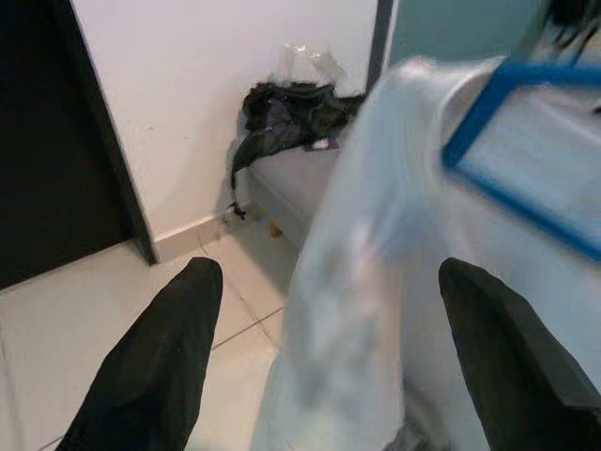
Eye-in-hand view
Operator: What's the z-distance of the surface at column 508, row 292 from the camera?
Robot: 3.3 inches.
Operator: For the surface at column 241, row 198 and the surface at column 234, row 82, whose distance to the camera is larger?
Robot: The surface at column 241, row 198.
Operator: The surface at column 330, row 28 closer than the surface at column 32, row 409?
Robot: No.
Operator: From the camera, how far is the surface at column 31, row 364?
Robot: 34.1 inches.
